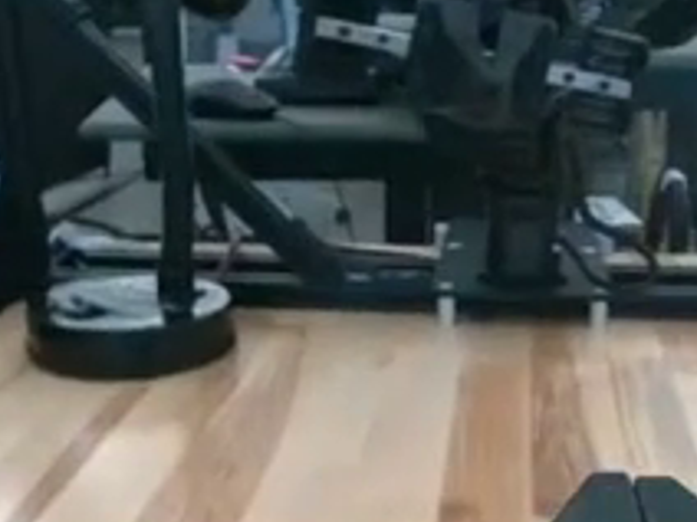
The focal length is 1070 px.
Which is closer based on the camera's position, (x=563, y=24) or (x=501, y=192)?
(x=563, y=24)

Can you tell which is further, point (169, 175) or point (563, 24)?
point (169, 175)

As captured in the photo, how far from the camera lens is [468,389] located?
0.617 meters

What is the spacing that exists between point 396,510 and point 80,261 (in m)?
0.424

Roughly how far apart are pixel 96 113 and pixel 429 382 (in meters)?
0.379

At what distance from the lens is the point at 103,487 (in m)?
0.518

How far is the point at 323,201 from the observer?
110.0 cm

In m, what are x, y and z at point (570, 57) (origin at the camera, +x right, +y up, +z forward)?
(0.123, 0.113, 0.586)

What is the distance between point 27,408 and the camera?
0.611 meters

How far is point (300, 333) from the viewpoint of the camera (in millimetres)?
717

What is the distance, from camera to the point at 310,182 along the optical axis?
114.2 centimetres

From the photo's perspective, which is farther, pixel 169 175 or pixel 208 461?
pixel 169 175

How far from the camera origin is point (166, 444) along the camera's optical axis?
55.9 cm

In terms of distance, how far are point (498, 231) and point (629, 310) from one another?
10.8cm

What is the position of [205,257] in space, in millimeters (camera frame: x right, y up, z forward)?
(-100, 1, 806)

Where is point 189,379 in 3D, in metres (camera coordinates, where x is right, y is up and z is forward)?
(-0.091, -0.070, 0.647)

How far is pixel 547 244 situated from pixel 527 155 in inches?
2.66

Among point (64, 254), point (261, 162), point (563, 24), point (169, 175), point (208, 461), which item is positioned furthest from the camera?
point (261, 162)

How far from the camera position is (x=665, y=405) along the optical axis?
587mm

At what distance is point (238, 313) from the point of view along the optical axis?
0.756 meters

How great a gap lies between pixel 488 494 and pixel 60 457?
21.3 centimetres

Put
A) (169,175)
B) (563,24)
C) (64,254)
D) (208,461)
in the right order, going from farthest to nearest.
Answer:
(64,254)
(169,175)
(563,24)
(208,461)

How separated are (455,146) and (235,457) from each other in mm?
272
